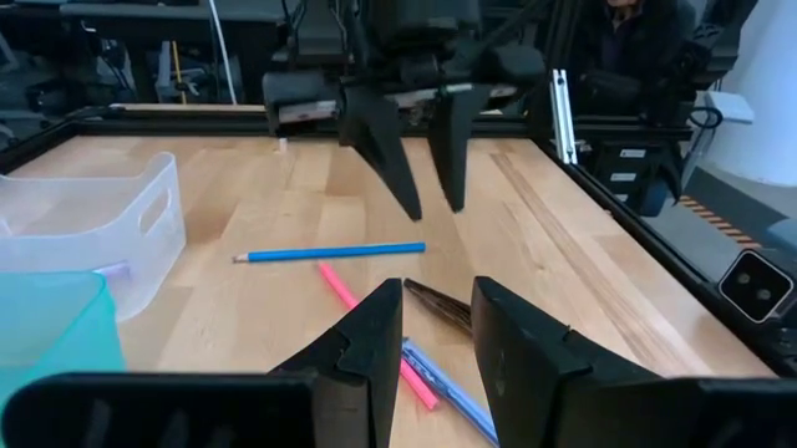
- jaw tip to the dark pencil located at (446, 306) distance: 21 centimetres
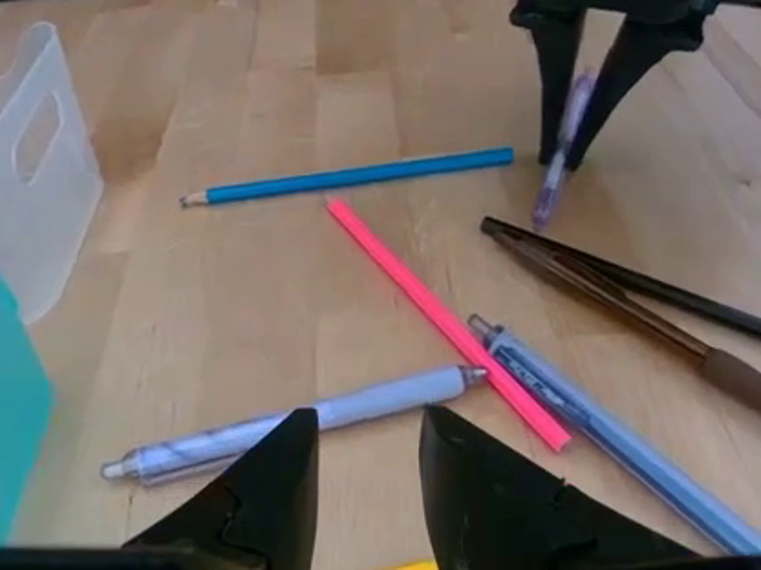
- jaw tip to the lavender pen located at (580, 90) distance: 24 centimetres
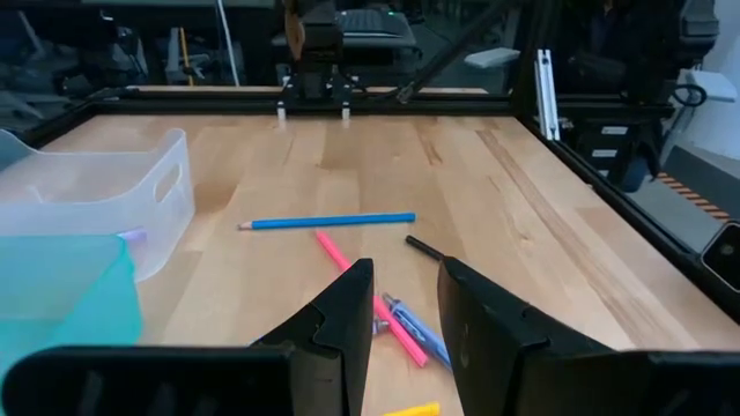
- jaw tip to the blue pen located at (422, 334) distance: 16 centimetres
